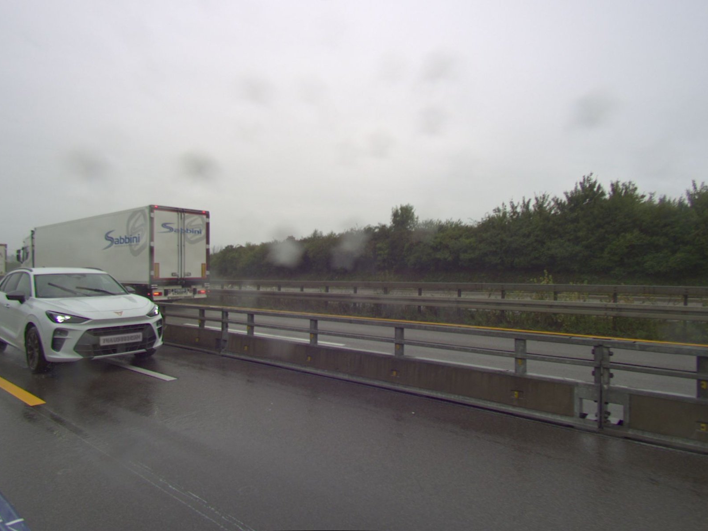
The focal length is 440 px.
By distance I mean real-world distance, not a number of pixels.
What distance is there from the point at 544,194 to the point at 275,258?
1240 inches

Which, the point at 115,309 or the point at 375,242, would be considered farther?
the point at 375,242

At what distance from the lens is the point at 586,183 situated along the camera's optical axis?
35205 millimetres

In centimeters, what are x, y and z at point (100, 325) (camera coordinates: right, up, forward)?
(-418, -96, 704)

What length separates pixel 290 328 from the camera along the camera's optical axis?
11.6 metres

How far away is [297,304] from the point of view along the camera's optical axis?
17740mm

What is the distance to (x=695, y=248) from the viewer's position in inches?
1174

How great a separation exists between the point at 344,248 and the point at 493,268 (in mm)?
16853

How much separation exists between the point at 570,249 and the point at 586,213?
3007 mm

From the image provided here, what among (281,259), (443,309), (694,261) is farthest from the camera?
(281,259)

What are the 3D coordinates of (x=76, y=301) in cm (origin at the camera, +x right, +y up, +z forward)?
(-469, -59, 720)

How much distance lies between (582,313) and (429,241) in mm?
31475

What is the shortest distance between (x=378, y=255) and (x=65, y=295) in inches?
1512

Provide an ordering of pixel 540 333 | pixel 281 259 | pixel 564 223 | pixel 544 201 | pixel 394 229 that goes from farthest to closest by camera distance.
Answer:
pixel 281 259
pixel 394 229
pixel 544 201
pixel 564 223
pixel 540 333

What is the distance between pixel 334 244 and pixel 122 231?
3537cm

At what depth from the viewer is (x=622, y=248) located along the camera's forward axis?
105ft

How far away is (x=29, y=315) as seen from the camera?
664 cm

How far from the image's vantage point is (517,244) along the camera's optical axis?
35914mm

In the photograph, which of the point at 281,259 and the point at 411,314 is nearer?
the point at 411,314

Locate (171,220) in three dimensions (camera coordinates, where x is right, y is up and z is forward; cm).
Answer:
(-652, 155, 1537)

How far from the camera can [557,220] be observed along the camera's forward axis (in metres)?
35.7

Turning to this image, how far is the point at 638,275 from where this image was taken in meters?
31.5

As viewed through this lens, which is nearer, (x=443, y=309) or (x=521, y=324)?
(x=521, y=324)
